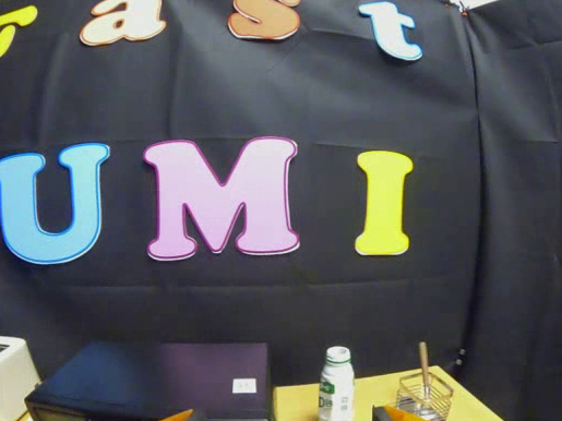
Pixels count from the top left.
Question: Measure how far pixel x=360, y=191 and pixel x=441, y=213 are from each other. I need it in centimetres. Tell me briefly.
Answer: distance from pixel x=360, y=191 to pixel x=441, y=213 is roughly 29.7 centimetres

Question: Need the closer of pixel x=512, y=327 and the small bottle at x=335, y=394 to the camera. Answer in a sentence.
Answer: Between pixel x=512, y=327 and the small bottle at x=335, y=394, the one closer to the camera is the small bottle at x=335, y=394.

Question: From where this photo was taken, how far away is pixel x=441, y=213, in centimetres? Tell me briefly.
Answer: The camera sees pixel x=441, y=213 at a depth of 105.1 centimetres.

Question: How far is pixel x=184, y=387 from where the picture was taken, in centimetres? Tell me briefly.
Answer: The range from the camera to pixel x=184, y=387 is 38.3 centimetres.

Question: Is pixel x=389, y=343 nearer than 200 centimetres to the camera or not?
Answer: Yes.

